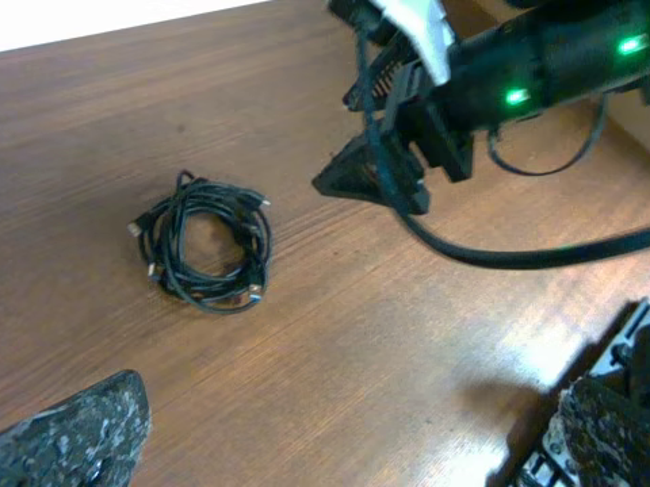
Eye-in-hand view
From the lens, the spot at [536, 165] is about 0.69 metres away.
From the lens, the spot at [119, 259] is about 0.46 metres away.
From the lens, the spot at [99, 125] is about 0.54 metres away.
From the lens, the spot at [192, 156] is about 0.55 metres away.
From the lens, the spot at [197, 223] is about 0.50 metres away.
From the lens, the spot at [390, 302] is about 0.50 metres away.
